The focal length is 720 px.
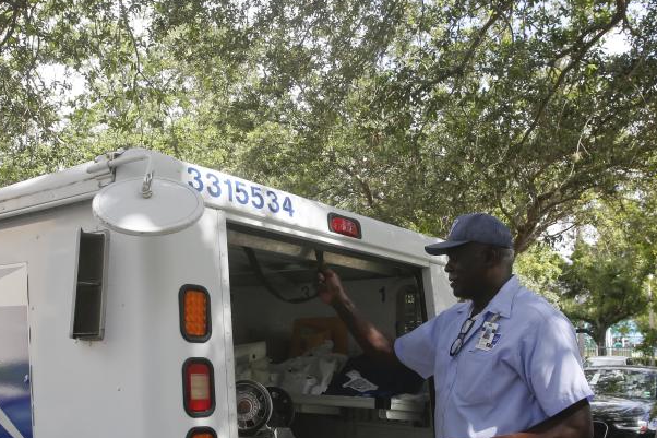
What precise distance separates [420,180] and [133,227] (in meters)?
9.49

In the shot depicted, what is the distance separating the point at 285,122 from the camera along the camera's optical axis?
1195 cm

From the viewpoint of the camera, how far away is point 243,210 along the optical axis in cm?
256

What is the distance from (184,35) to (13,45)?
202cm

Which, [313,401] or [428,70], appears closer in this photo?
[313,401]

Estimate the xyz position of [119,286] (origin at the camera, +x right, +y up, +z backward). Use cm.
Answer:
(-64, -21, -219)

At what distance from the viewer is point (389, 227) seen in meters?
3.42

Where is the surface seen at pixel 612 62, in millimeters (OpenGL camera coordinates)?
(3124, 1706, -8243)

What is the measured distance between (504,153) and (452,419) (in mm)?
6802

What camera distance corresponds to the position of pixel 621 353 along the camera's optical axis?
53.8 m

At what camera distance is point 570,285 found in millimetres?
42922

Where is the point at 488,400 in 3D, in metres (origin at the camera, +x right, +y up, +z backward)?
(0.56, -0.64, -2.54)

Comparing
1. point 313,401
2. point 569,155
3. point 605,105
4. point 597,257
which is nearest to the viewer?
point 313,401

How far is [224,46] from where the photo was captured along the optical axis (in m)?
8.39

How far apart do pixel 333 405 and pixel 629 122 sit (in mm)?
6390

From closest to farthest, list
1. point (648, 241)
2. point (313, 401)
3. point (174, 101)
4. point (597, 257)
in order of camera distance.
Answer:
point (313, 401) → point (174, 101) → point (648, 241) → point (597, 257)

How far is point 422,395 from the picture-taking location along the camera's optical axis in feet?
11.5

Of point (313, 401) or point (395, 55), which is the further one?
point (395, 55)

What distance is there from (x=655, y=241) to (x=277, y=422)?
1577cm

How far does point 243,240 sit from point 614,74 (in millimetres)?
6478

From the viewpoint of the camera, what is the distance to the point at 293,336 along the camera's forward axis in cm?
446

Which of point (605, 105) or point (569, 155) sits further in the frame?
point (569, 155)

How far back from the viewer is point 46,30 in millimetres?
8934
